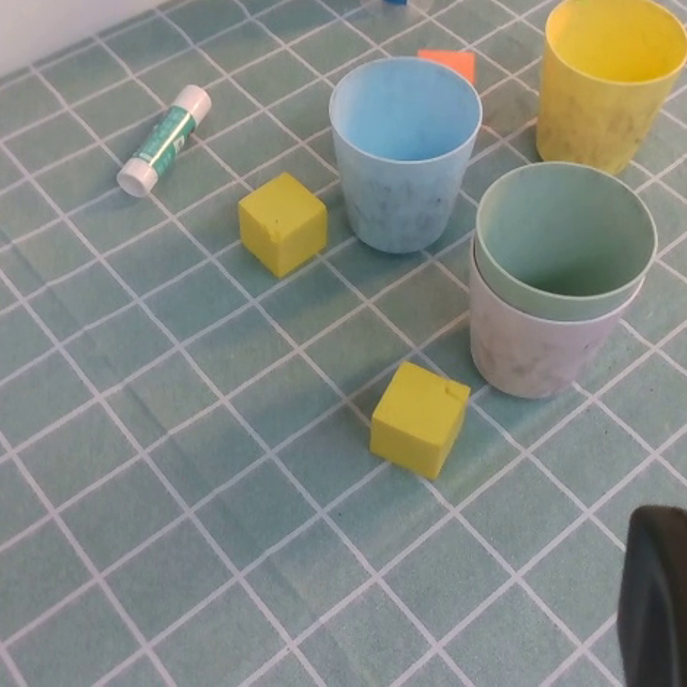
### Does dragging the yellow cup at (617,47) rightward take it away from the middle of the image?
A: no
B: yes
B: yes

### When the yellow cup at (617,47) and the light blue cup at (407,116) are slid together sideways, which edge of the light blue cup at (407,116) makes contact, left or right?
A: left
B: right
B: right

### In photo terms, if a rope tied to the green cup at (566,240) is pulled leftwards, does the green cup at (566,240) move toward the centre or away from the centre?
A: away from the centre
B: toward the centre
B: toward the centre

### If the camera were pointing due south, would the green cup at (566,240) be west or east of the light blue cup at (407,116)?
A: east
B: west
B: west

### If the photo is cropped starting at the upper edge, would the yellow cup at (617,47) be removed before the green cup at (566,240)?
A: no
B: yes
B: yes

